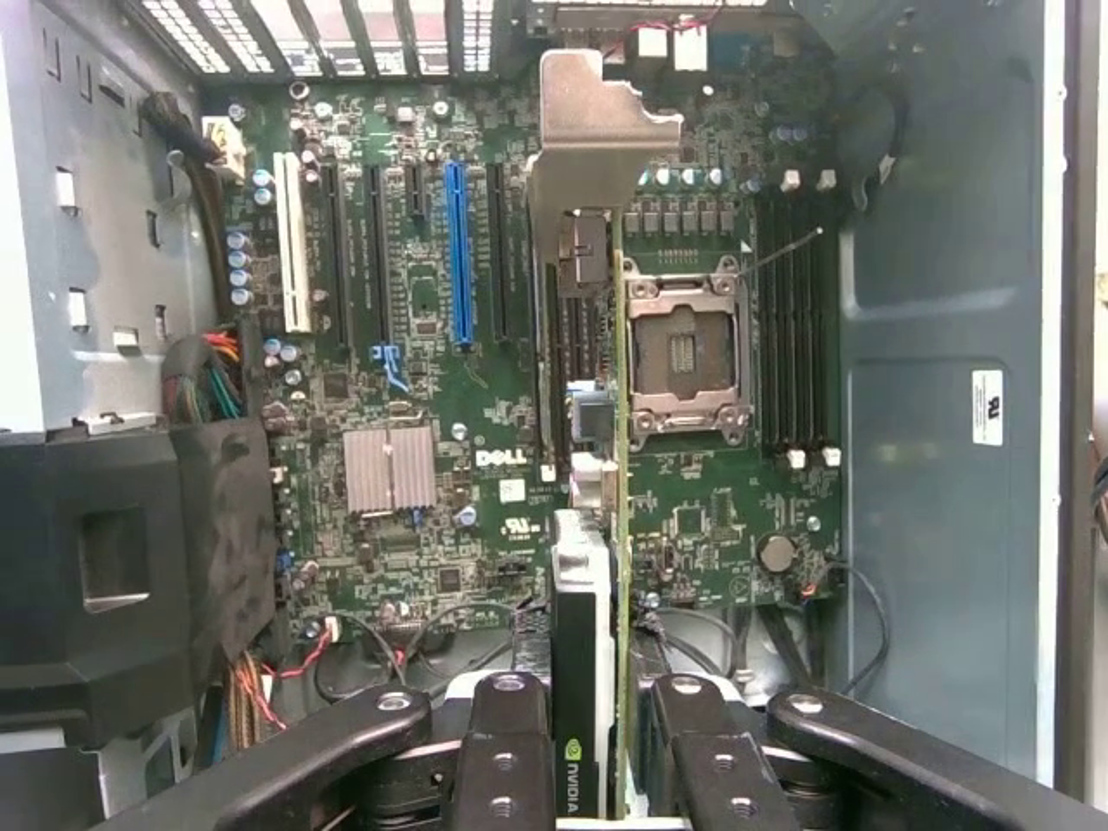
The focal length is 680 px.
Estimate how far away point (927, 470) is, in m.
0.312
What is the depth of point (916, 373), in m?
0.318
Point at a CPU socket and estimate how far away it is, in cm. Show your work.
Location: (686, 319)
Edge pixels: (686, 275), (692, 431)
Size in the image = √((692 − 686)² + (431 − 275)²) = 156 px
Real size ≈ 8.3 cm
Distance = focal length × real size / size in the image = 680 × 8.3 / 156 = 36.2 cm
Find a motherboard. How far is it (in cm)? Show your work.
Location: (425, 463)
Edge pixels: (265, 357), (834, 317)
Size in the image = √((834 − 265)² + (357 − 317)²) = 570 px
Real size ≈ 30.2 cm
Distance = focal length × real size / size in the image = 680 × 30.2 / 570 = 36.0 cm
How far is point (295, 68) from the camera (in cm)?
32.5
